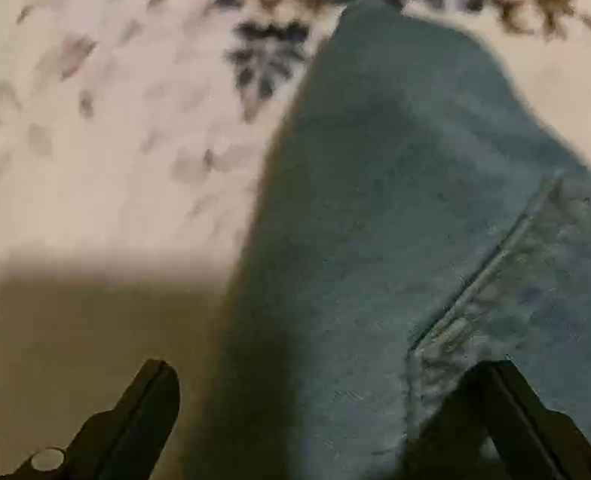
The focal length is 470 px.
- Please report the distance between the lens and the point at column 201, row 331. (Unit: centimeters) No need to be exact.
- Close to 16 centimeters.
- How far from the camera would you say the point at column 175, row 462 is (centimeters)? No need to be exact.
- That's 15 centimeters.
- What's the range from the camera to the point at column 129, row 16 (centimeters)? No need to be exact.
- 19 centimeters or so.
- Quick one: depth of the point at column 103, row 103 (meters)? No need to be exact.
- It's roughly 0.18 meters from the lens.
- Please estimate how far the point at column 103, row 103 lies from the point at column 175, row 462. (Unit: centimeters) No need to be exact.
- About 14 centimeters apart.
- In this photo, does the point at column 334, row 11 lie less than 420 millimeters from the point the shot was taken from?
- Yes.
